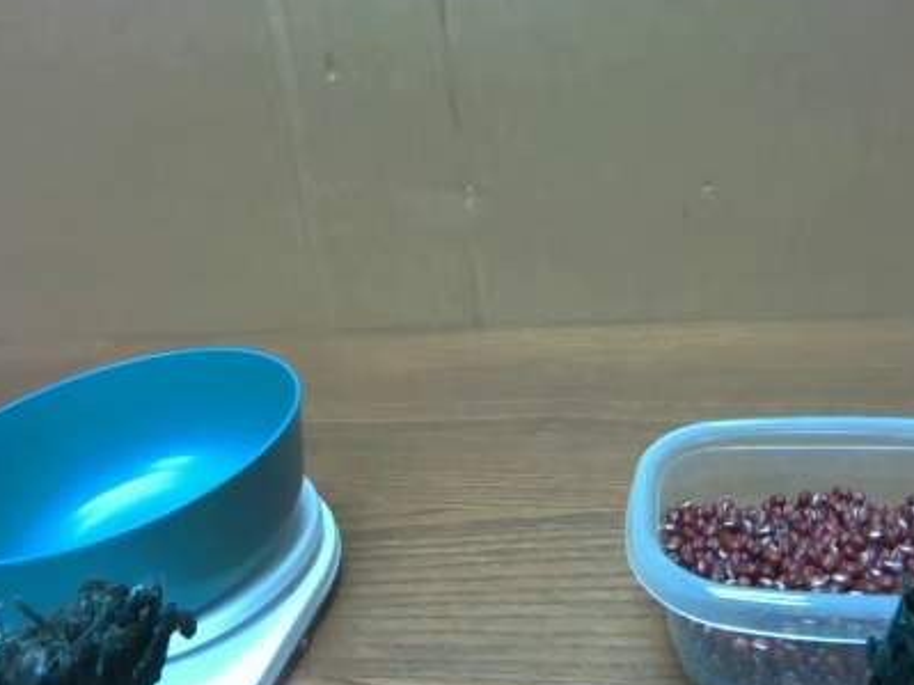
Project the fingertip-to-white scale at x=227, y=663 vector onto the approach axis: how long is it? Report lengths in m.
0.153
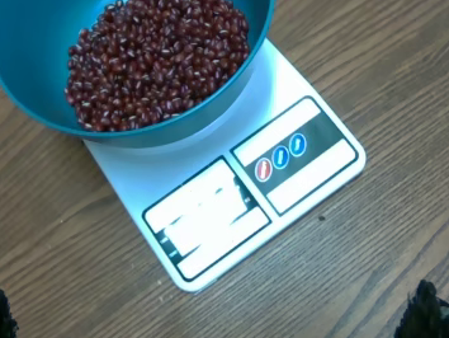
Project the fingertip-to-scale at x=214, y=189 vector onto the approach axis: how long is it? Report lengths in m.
0.169
